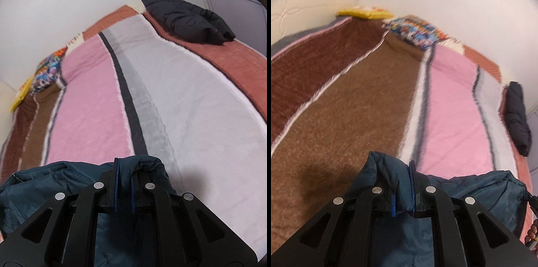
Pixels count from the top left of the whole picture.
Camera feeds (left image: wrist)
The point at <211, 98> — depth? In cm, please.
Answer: Approx. 26.4cm.
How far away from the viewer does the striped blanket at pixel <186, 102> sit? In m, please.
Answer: Approx. 0.289m.
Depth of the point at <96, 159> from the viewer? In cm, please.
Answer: Approx. 30.1cm.
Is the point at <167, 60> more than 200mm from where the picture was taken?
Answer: Yes.
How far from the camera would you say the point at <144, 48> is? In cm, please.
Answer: Approx. 54.2cm.
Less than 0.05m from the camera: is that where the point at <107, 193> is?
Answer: No.
